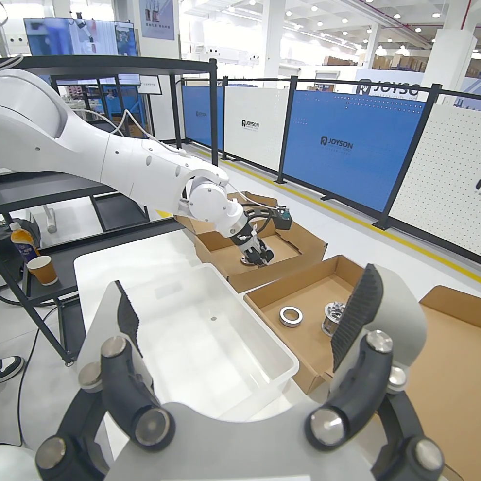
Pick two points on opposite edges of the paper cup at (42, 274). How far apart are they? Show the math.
Real size: about 10.5 cm
Edges: (37, 257), (46, 285)
Apparent size = sqrt((46 - 37)^2 + (285 - 257)^2) = 29 px
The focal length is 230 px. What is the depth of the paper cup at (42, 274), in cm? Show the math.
Distance from the camera = focal length * real size / apparent size = 230 * 10.5 / 29 = 83.3 cm
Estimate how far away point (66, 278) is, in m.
0.82
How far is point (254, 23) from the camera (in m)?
3.64
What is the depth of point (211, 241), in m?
0.70
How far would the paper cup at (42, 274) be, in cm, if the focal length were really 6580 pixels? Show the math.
Distance from the camera = focal length * real size / apparent size = 6580 * 10.5 / 29 = 2382.4 cm
